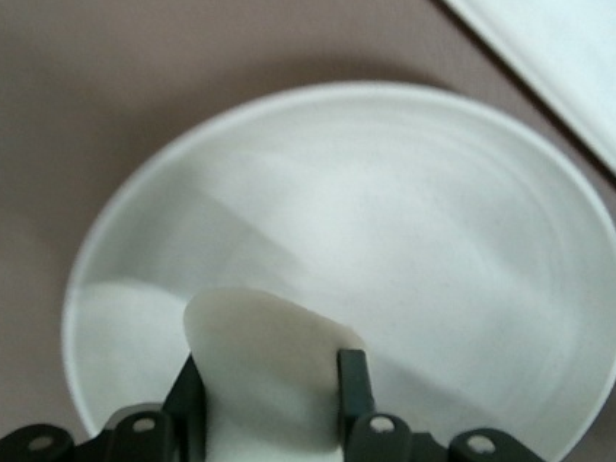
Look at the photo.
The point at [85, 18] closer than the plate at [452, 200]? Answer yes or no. Yes.
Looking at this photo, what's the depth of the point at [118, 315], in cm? 19.9 centimeters.
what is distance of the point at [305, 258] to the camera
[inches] 8.1 inches.
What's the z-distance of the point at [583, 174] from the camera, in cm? 20.0 centimeters.
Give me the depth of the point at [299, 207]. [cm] 19.6 centimeters.
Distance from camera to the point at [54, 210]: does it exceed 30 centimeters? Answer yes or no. No.
